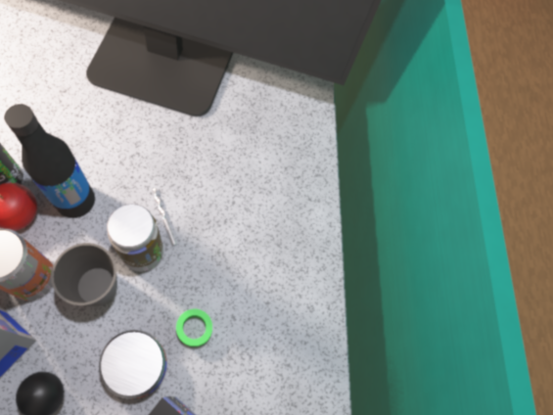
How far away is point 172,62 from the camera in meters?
0.796

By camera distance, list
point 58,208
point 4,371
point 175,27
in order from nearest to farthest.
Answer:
point 4,371
point 58,208
point 175,27

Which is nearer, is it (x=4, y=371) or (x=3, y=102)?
(x=4, y=371)

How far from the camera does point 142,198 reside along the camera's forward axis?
70.8 cm

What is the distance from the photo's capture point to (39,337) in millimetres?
613

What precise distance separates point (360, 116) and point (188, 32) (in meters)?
0.358

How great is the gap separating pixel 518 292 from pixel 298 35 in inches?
57.06

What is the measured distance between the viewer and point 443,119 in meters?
0.576

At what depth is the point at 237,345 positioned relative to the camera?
2.123 ft

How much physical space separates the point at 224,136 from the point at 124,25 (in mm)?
274

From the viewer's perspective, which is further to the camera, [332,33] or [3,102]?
[3,102]

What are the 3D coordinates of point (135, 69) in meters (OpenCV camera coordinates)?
(-0.237, -0.231, 0.780)

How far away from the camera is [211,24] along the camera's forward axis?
68.8 centimetres

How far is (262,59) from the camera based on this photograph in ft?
2.383

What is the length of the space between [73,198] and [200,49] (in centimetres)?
35.1

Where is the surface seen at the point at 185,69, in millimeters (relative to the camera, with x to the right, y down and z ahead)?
(-155, -234, 794)

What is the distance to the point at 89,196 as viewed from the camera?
0.665 metres
